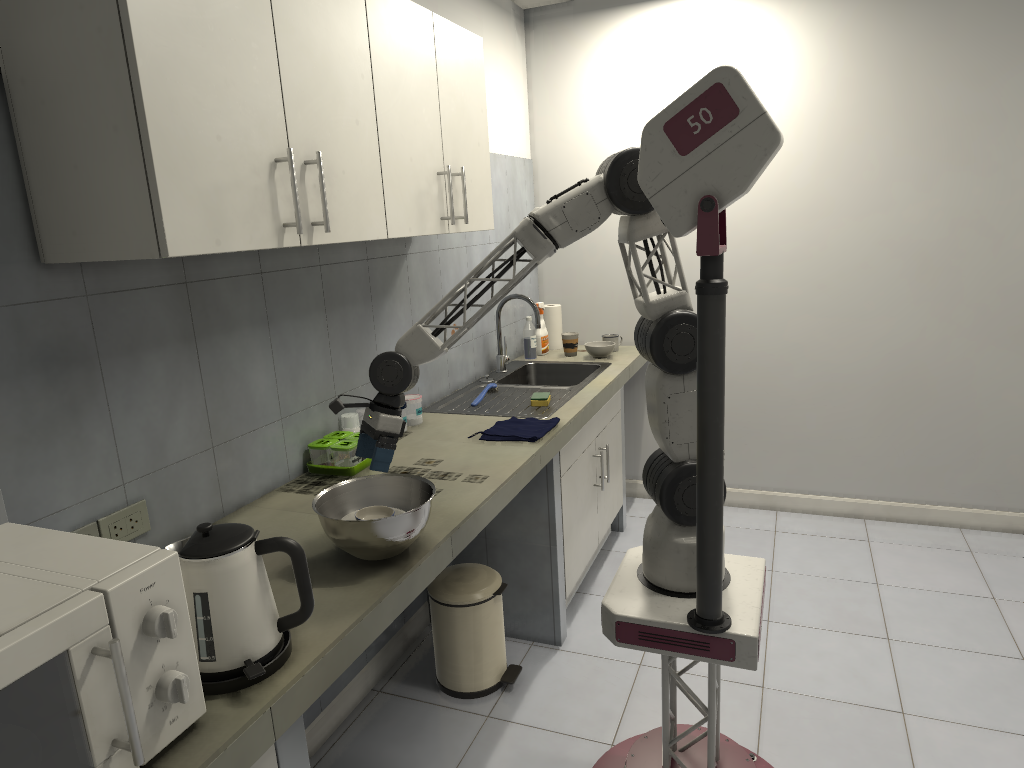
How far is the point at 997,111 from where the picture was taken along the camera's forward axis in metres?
2.882

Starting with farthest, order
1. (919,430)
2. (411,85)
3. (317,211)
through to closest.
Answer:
1. (919,430)
2. (411,85)
3. (317,211)

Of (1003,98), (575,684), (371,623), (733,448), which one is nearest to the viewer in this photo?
(371,623)

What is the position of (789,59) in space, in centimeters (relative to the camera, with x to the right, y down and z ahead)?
(123.6, -144.5, 311.5)

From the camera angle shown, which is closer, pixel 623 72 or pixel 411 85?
pixel 411 85

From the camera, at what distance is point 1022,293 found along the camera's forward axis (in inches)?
117.93

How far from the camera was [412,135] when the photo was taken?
1.906m

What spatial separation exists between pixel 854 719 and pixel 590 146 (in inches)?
106.35

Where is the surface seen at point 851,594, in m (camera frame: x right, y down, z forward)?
(1.355, 0.840, 2.791)

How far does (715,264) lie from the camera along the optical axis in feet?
4.155

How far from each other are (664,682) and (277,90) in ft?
5.141

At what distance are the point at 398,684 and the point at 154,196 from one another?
72.50 inches

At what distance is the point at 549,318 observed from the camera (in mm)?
3658

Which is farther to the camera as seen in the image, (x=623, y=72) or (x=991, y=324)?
(x=623, y=72)

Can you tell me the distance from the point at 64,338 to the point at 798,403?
3095 mm

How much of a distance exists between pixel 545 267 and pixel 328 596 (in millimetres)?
2690

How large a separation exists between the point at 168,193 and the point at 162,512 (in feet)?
2.482

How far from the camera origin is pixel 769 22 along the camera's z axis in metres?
3.111

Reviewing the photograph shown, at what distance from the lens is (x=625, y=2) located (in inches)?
130.37

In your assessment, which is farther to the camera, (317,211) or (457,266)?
(457,266)

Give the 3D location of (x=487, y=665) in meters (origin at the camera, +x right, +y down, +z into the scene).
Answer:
(-0.081, 0.926, 2.300)

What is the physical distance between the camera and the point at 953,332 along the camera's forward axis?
3.125 metres

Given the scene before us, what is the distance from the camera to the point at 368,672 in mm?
2366
